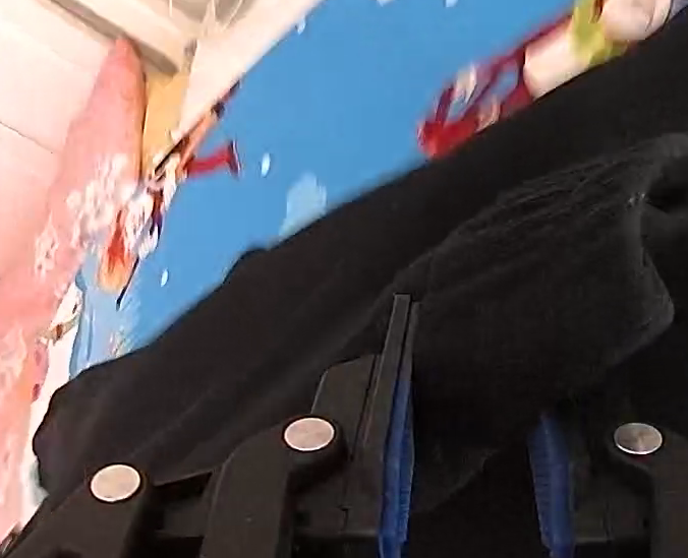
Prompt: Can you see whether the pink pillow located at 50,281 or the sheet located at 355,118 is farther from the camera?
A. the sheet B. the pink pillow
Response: B

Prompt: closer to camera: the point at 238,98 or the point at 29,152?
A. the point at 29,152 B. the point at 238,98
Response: B

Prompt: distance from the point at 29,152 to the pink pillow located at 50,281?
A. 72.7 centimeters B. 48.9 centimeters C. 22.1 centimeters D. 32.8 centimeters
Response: D

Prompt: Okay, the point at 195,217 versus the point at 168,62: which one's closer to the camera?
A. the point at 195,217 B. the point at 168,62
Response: A

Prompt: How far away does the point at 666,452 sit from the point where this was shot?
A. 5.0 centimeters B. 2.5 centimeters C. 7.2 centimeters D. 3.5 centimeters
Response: C

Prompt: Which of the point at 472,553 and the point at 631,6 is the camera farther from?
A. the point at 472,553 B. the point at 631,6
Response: B

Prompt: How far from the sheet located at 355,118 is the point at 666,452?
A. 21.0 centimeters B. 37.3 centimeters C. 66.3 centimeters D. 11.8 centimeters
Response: B

